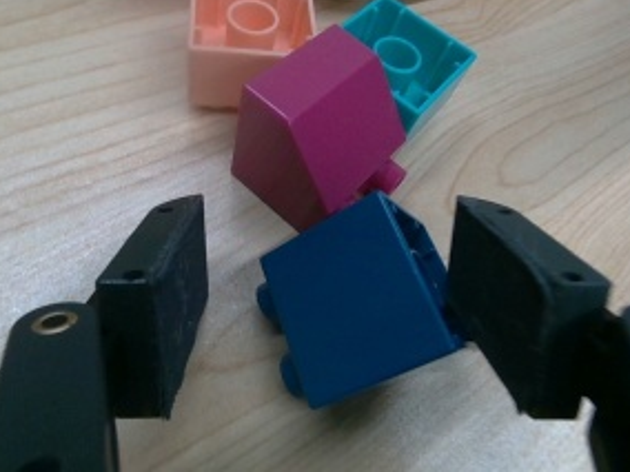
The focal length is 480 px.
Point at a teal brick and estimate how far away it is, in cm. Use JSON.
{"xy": [407, 58], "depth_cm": 12.9}
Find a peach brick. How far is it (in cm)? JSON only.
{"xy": [249, 34], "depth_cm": 11.9}
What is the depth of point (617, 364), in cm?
5.9
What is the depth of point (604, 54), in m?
0.178
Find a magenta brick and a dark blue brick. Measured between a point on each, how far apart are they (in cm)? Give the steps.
Magenta brick: at (316, 140), depth ≈ 10.0 cm
Dark blue brick: at (360, 311), depth ≈ 8.6 cm
Offset across the image ≈ 3.3 cm
Depth offset = 10.0 − 8.6 = 1.4 cm
Distance = √(offset across the image² + depth offset²) = √(3.3² + 1.4²) = 3.6 cm
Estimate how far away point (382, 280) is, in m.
0.085
